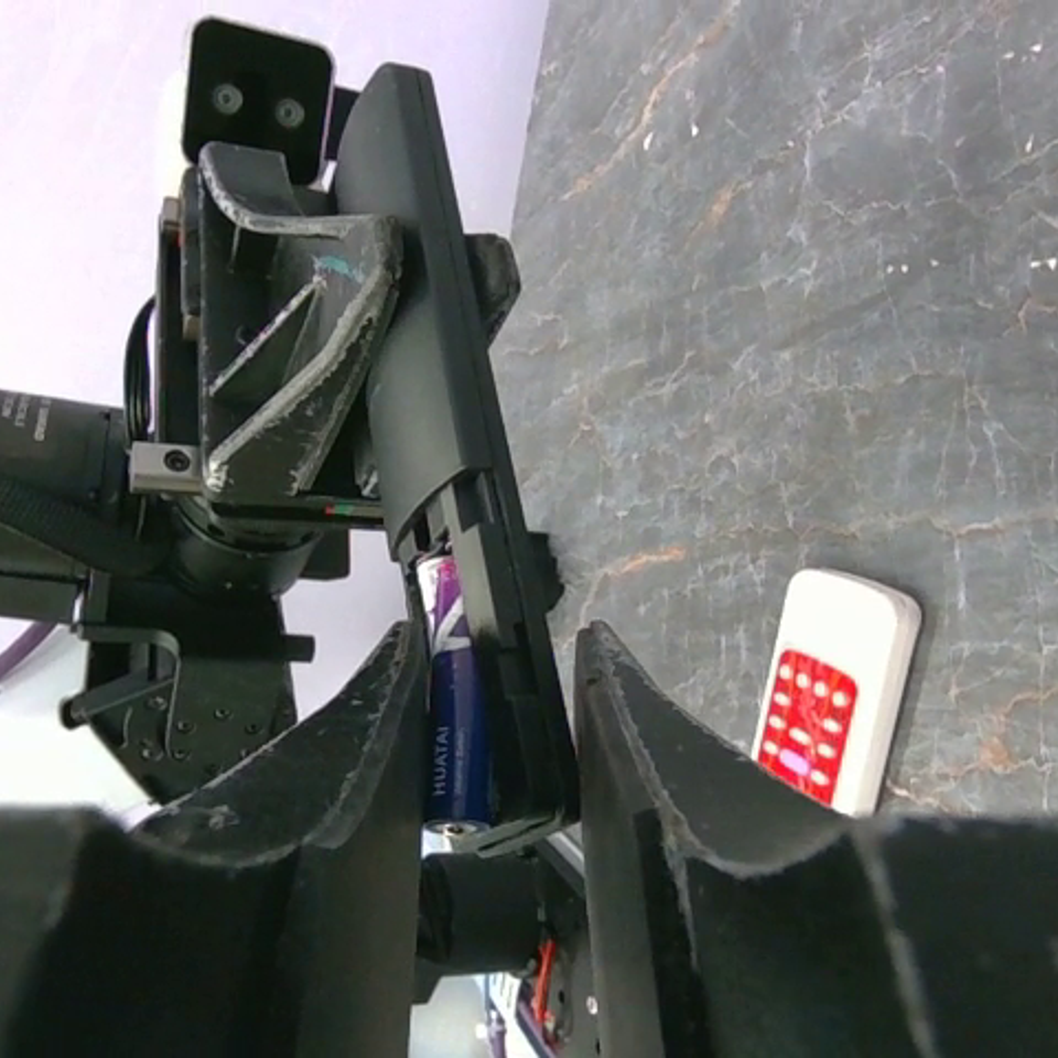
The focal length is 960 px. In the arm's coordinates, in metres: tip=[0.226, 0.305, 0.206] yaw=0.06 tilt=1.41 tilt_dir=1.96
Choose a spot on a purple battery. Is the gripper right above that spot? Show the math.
Purple battery: pixel (459, 810)
Where the gripper would land: (505, 639)
Offset right in the picture ≈ 0.000 m
Offset up in the picture ≈ -0.025 m
Picture right, in the arm's axes = (cos(yaw), sin(yaw)) = (cos(0.06), sin(0.06)) = (0.998, 0.060)
Picture up, in the arm's axes = (-sin(yaw), cos(yaw)) = (-0.060, 0.998)
Move = offset right × picture right + offset up × picture up = 0.000 × (0.998, 0.060) + (-0.025) × (-0.060, 0.998) = (0.002, -0.025) m
New position = tip + move = (0.226, 0.305) + (0.002, -0.025) = (0.228, 0.280) m
Distance to move = √(0.002² + (-0.025)²) = 0.025 m
Lined up (within 0.02 m)? 0.025 ≥ 0.02, so no
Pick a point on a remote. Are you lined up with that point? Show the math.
Remote: pixel (847, 618)
Where the gripper would land: (505, 639)
Offset right in the picture ≈ -0.108 m (as if seen from straight overhead; perspective puts the point's pixel right of the landing spot)
Offset up in the picture ≈ 0.045 m
Picture right, in the arm's axes = (cos(yaw), sin(yaw)) = (cos(0.06), sin(0.06)) = (0.998, 0.060)
Picture up, in the arm's axes = (-sin(yaw), cos(yaw)) = (-0.060, 0.998)
Move = offset right × picture right + offset up × picture up = -0.108 × (0.998, 0.060) + 0.045 × (-0.060, 0.998) = (-0.110, 0.038) m
New position = tip + move = (0.226, 0.305) + (-0.110, 0.038) = (0.116, 0.343) m
Distance to move = √((-0.110)² + 0.038²) = 0.116 m
Lined up (within 0.02 m)? 0.116 ≥ 0.02, so no
